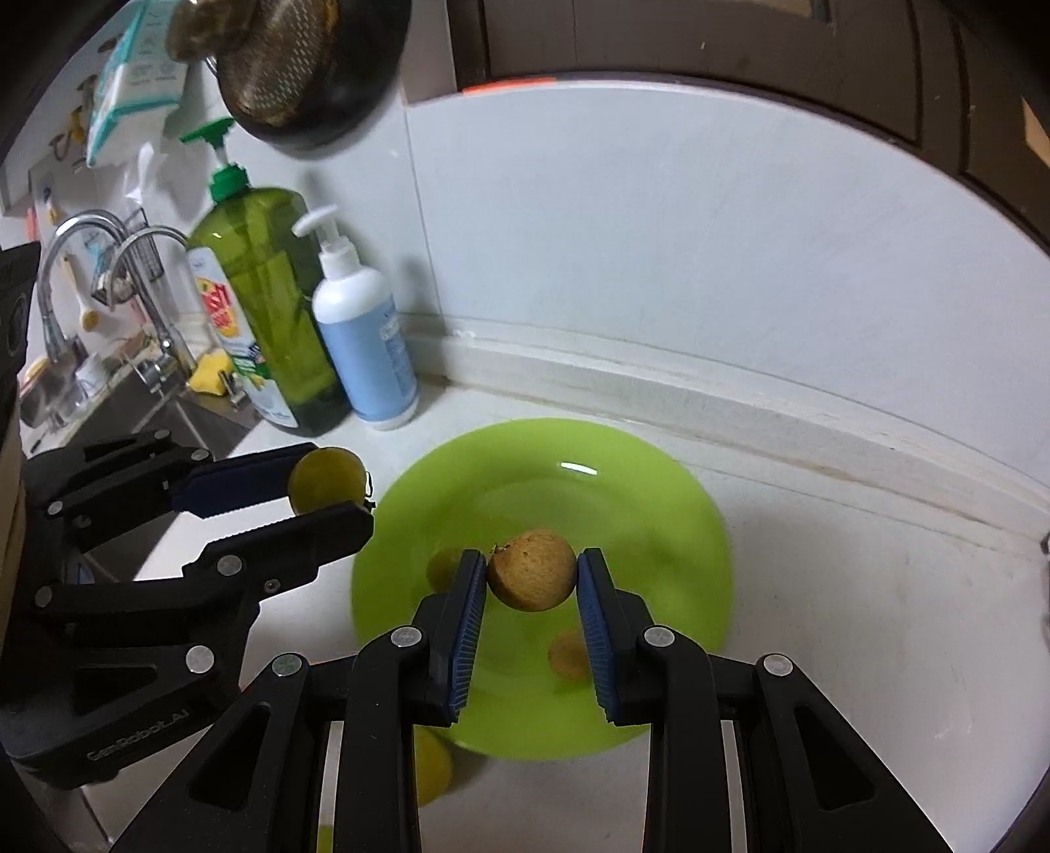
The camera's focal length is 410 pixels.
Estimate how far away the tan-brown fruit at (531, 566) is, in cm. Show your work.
Physical span ≈ 2.4 cm
Edges: (531, 530), (531, 611)
Span in the image = 611 − 530 = 81 px
Depth = focal length × physical span ÷ span in the image = 410 × 2.4 ÷ 81 = 12.1 cm
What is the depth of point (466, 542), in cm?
24.7
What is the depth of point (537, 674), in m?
0.187
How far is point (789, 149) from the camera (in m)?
0.143
